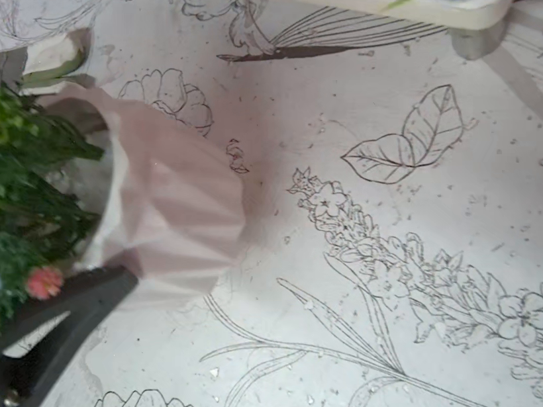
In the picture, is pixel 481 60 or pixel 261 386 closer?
pixel 481 60

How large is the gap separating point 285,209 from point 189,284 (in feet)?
0.263

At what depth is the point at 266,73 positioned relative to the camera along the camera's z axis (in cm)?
28.7

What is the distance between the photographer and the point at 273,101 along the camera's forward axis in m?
0.282

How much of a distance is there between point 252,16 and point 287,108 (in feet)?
0.232

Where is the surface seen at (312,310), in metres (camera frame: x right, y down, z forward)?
(0.023, 0.055, 0.251)

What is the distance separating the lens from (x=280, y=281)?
0.864 ft

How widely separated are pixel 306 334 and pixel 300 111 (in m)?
0.122

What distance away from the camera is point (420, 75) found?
0.238 metres

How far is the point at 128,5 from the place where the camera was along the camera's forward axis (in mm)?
363

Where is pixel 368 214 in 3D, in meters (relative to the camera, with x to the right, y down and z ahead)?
(0.053, 0.005, 0.243)

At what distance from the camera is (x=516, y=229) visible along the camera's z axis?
0.208 meters

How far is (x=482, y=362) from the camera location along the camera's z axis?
0.682 ft

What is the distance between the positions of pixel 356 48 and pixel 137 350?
0.765ft

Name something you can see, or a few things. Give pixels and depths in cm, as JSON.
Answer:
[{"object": "tilted pink potted plant", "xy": [175, 208], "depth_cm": 18.7}]

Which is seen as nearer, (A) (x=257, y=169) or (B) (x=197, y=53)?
(A) (x=257, y=169)

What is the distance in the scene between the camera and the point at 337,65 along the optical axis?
264 mm

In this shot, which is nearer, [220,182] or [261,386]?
[220,182]
